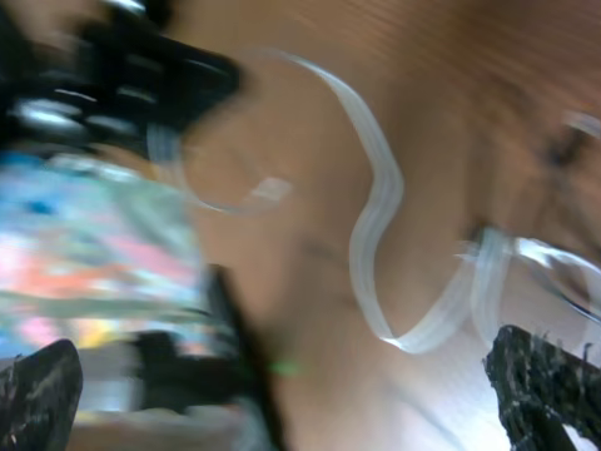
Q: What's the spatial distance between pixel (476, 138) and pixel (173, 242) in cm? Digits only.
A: 89.0
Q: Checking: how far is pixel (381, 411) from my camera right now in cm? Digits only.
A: 38.7
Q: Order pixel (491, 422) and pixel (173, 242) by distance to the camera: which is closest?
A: pixel (491, 422)
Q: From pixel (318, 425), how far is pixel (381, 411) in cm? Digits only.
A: 9.3
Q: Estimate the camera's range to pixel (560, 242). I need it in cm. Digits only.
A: 30.1
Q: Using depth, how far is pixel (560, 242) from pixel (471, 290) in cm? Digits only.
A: 7.5
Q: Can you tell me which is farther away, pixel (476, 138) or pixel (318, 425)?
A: pixel (318, 425)
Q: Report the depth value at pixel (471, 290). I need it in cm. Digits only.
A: 34.5
